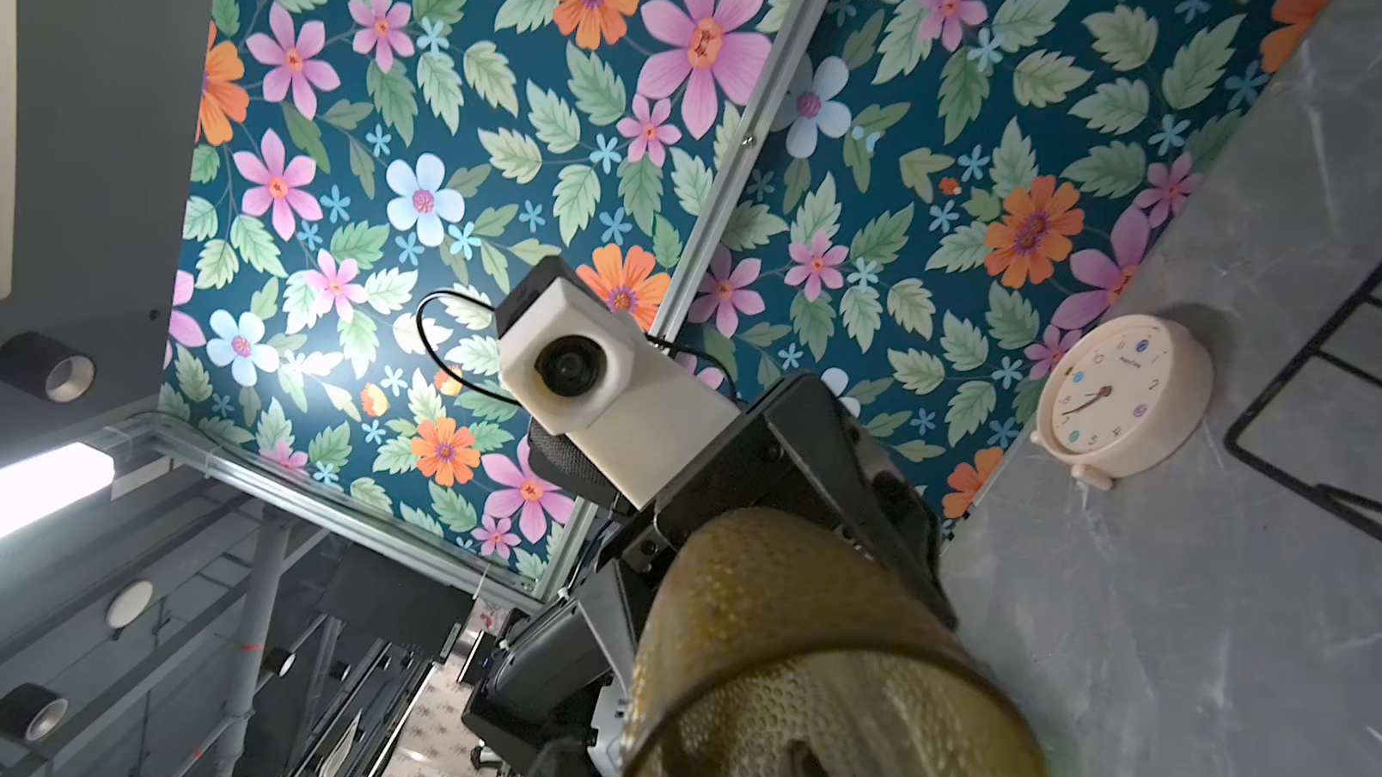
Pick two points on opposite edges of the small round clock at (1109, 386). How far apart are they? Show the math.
Actual size ≈ 12.4 cm
Edge pixels: (1069, 351), (1178, 445)
Size in pixels = sqrt((1178 - 1069)^2 + (445 - 351)^2) = 144 px
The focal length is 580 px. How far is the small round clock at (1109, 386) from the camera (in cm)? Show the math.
Depth = focal length * actual size / size in pixels = 580 * 12.4 / 144 = 49.9 cm
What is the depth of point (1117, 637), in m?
0.42
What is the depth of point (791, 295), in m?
0.65
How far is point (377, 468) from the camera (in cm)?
76.0
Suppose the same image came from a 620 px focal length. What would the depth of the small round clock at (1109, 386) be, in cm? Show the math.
Depth = focal length * actual size / size in pixels = 620 * 12.4 / 144 = 53.4 cm
